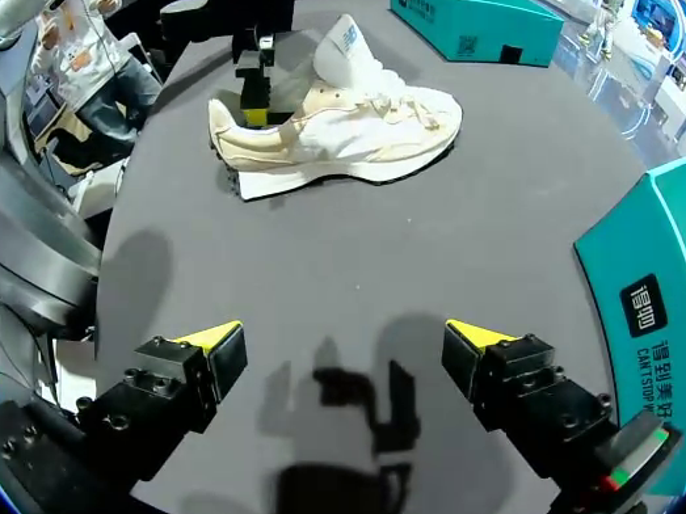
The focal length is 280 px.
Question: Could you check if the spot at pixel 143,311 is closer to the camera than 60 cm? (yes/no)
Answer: Yes.

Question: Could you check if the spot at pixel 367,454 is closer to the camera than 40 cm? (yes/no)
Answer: Yes.

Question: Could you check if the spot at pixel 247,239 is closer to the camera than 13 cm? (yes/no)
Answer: No.

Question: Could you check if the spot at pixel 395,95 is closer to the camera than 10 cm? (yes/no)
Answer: No.

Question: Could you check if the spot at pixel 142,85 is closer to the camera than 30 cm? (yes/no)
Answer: No.

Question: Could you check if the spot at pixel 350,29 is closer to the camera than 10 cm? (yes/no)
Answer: No.

